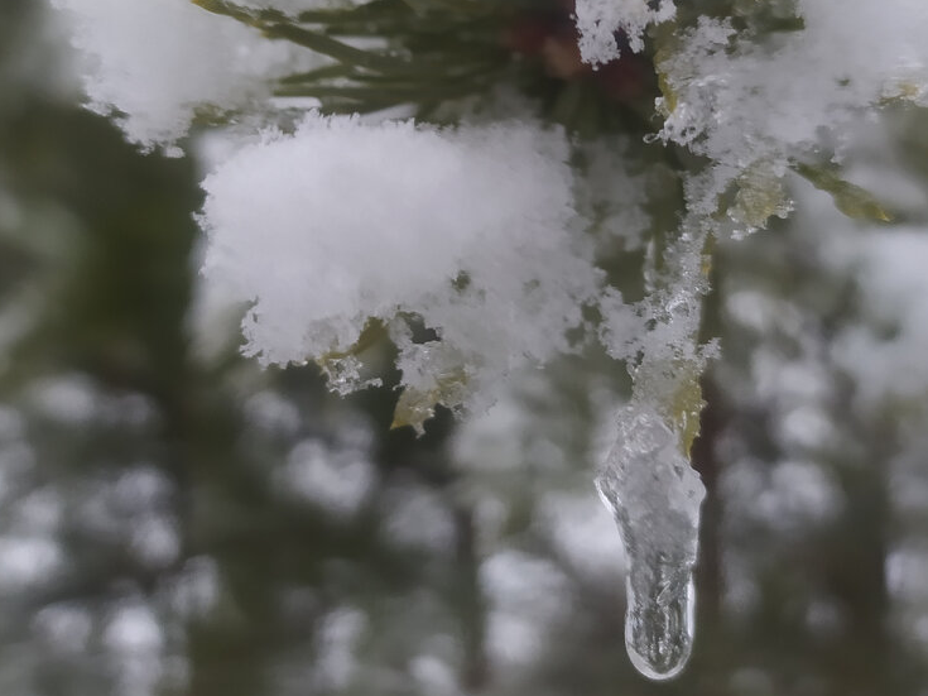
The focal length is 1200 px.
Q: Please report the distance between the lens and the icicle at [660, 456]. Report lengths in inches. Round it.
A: Approx. 4 inches.
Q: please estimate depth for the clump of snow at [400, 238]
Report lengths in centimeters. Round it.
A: Approx. 10 centimeters.
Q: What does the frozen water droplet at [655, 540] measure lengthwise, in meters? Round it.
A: Approx. 0.03 meters.
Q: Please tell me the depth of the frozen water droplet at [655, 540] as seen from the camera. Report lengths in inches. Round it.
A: Approx. 5 inches.
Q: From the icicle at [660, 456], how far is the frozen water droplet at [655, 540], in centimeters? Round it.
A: Approx. 1 centimeter.
